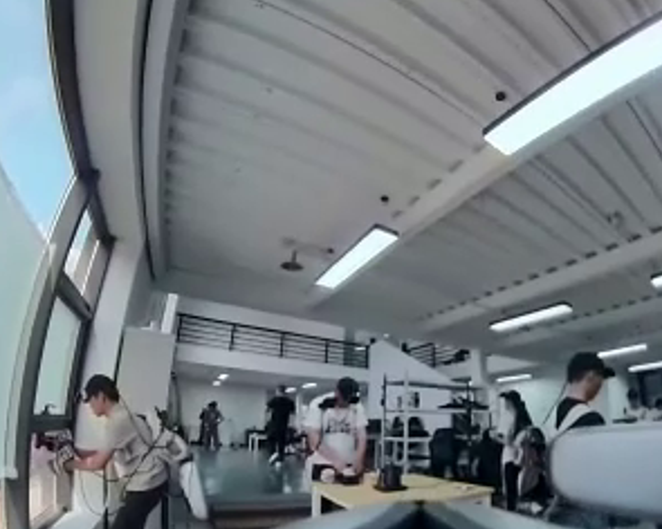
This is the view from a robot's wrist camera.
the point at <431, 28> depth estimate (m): 1.40
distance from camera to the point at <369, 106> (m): 1.87
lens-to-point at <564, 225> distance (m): 2.50
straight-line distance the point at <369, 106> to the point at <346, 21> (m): 0.50
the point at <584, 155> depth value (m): 1.82
